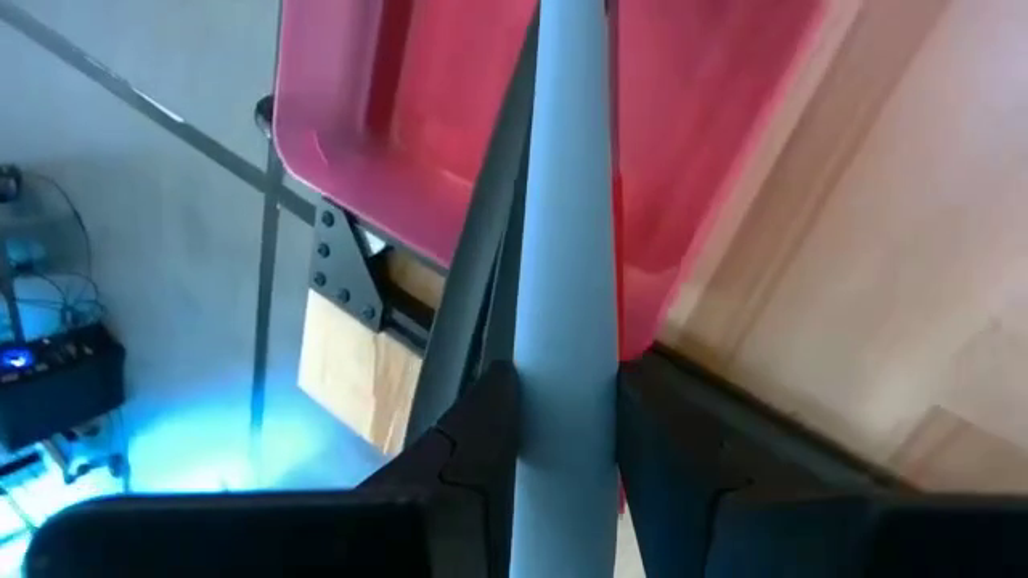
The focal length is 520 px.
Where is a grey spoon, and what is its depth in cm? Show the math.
Pixel: (566, 241)
Opposite edges: (520, 288), (616, 289)
Size in pixels = √((616 − 520)² + (289 − 288)²) = 96 px
True size ≈ 2.0 cm
Distance = focal length × true size ÷ size in pixels = 520 × 2.0 ÷ 96 = 10.8 cm
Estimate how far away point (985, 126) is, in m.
0.16
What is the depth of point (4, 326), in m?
2.47
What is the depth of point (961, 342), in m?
0.18
